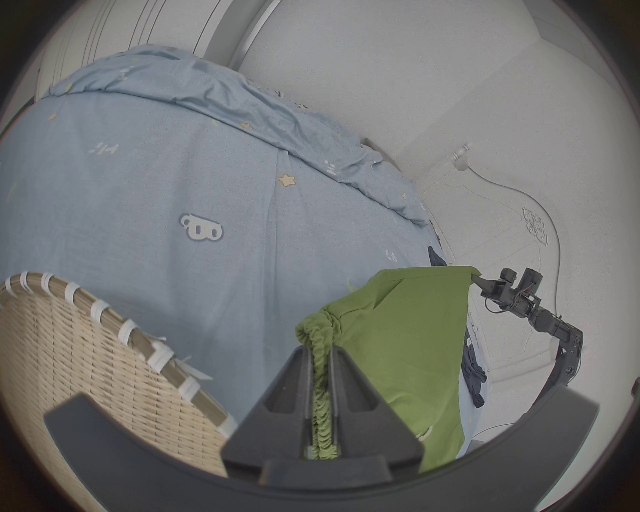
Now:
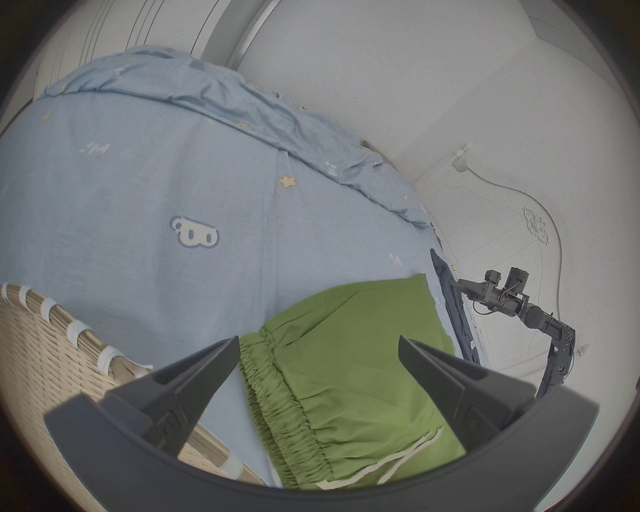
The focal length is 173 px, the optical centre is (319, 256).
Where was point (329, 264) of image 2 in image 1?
[325, 258]
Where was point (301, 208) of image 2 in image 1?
[300, 205]
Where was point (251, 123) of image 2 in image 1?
[253, 123]
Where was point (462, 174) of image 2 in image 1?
[463, 173]
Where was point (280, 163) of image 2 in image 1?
[280, 162]
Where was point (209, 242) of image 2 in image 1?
[214, 236]
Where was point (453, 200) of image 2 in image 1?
[453, 199]
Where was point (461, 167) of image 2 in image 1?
[462, 166]
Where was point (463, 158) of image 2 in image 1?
[464, 157]
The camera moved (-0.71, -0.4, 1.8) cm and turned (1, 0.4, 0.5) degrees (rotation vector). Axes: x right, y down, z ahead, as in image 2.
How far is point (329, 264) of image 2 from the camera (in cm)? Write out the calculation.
Match in image 1: (325, 258)
Lens distortion: small
With the camera's turn undone = (325, 258) rotated by (-1, -0.4, -0.5) degrees = (324, 261)
Shift in x = 324 − 329 = -5 px, too small to triangulate
Depth ≈ 25.3 cm
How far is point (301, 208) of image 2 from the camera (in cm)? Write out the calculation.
Match in image 1: (300, 205)
Lens distortion: small
With the camera's turn undone = (300, 205) rotated by (-1, -0.4, -0.5) degrees = (298, 208)
Shift in x = 298 − 301 = -3 px, too small to triangulate
Depth ≈ 28.0 cm
